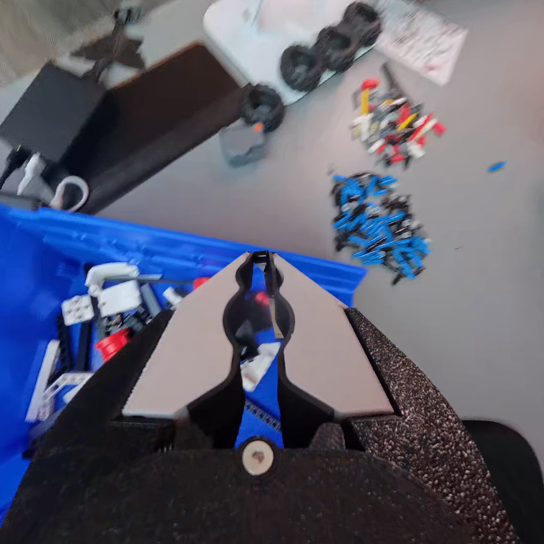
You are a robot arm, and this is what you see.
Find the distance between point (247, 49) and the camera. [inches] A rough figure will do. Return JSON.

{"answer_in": 14}

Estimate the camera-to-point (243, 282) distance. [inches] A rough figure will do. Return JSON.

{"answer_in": 5}

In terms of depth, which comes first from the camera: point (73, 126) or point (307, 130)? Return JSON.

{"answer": "point (73, 126)"}

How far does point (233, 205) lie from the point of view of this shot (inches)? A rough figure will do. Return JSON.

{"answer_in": 13}

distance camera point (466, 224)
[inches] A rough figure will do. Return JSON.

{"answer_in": 14}

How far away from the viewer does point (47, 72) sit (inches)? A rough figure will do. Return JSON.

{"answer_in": 11}

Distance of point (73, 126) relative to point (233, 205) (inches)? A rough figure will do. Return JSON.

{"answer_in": 7}

